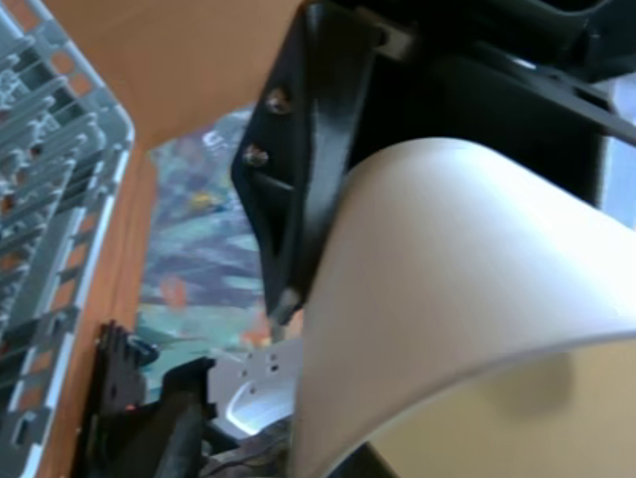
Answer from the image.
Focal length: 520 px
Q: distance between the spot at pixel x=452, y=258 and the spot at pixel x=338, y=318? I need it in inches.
about 0.9 inches
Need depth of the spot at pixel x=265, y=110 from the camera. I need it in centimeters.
about 15.5 centimeters
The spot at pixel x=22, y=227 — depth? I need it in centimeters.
about 50.3 centimeters
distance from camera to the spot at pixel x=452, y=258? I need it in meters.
about 0.085 meters
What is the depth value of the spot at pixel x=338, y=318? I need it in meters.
about 0.092 meters
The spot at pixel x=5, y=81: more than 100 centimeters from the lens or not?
no
